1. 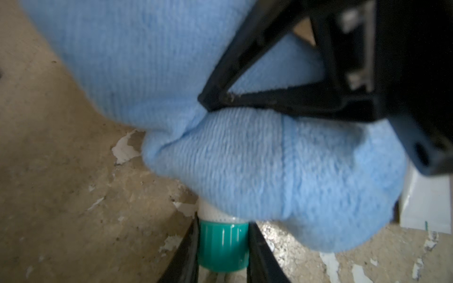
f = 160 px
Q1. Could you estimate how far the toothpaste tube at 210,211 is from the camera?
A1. Around 7.8 cm.

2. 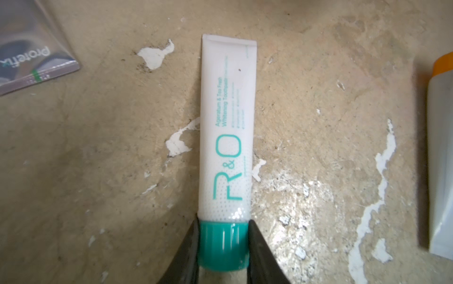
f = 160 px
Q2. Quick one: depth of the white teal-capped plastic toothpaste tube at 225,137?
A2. Around 9.2 cm.

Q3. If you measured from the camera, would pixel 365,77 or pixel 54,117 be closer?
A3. Pixel 54,117.

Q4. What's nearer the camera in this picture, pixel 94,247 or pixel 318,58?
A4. Pixel 94,247.

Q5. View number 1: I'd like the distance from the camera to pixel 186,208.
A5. Around 10.3 cm.

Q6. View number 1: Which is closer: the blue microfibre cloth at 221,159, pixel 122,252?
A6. The blue microfibre cloth at 221,159.

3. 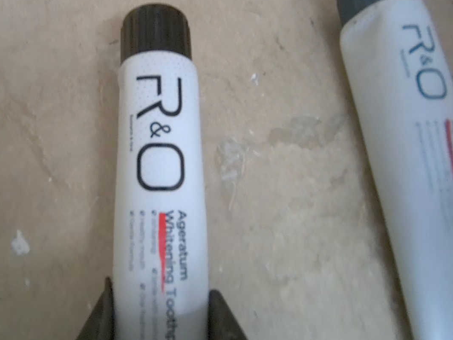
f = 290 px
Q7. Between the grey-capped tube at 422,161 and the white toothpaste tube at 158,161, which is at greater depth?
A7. The grey-capped tube.

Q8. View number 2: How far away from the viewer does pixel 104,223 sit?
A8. Around 9.8 cm.

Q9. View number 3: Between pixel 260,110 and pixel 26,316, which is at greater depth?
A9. Pixel 260,110.

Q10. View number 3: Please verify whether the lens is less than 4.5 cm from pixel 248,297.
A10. Nope.

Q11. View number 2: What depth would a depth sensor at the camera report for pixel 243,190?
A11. Around 8.5 cm.

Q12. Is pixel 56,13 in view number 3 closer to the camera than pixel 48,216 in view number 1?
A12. Nope.

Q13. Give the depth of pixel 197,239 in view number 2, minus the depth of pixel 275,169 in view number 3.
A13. -5.6 cm.

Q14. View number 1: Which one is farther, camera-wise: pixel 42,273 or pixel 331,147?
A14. Pixel 42,273.

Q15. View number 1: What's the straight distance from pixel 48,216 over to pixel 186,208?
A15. Around 7.8 cm.

